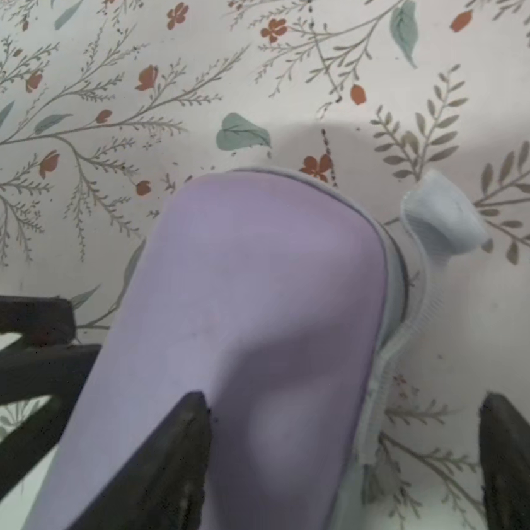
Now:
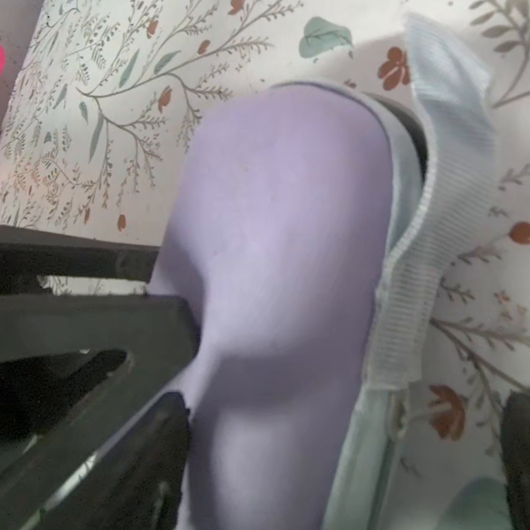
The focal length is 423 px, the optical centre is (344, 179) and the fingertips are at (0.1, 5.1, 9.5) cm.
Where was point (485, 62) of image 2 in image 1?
[386, 184]
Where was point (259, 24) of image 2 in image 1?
[172, 106]
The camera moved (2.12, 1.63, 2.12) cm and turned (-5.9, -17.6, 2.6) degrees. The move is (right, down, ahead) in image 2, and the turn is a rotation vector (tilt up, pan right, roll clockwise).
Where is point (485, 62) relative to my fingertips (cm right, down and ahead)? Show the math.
Same point in image 1: (386, 184)
Lens distortion: small, but non-square pixels can throw off triangulation
Depth by eye ≈ 12.7 cm
Right of the camera ≈ 4.2 cm
Down from the camera ≈ -3.3 cm
From the fingertips = (right, down, depth) − fingertips = (4.2, -3.3, 12.7) − (0.1, 5.1, 9.5) = (4.1, -8.4, 3.2) cm
Would the fingertips close on that exact spot? no
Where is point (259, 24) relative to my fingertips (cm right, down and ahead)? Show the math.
Same point in image 1: (172, 106)
Lens distortion: small, but non-square pixels can throw off triangulation
Depth by eye ≈ 21.4 cm
Right of the camera ≈ -4.3 cm
Down from the camera ≈ -7.3 cm
From the fingertips = (right, down, depth) − fingertips = (-4.3, -7.3, 21.4) − (0.1, 5.1, 9.5) = (-4.4, -12.4, 11.9) cm
Would the fingertips close on that exact spot? no
